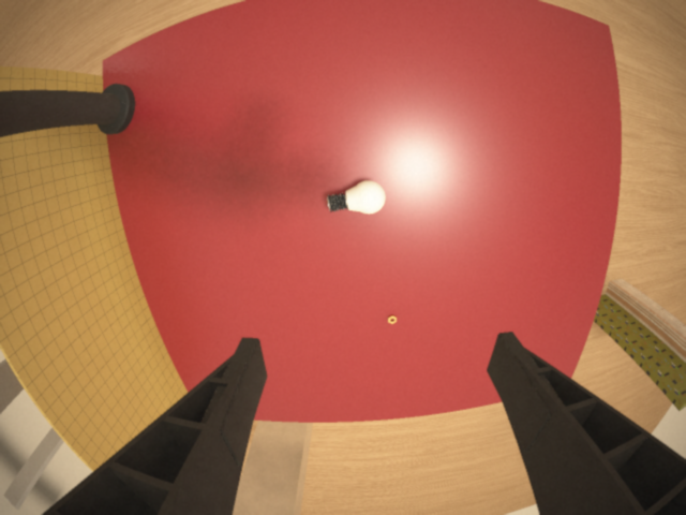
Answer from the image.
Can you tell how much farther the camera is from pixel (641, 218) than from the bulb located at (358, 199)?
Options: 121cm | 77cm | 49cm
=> 77cm
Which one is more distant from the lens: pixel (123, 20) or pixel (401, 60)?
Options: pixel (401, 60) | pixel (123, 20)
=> pixel (123, 20)
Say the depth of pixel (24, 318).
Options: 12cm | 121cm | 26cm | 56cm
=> 26cm
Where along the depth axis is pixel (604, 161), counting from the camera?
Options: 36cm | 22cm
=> 36cm
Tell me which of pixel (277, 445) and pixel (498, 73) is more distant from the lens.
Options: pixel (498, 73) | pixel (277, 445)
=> pixel (277, 445)
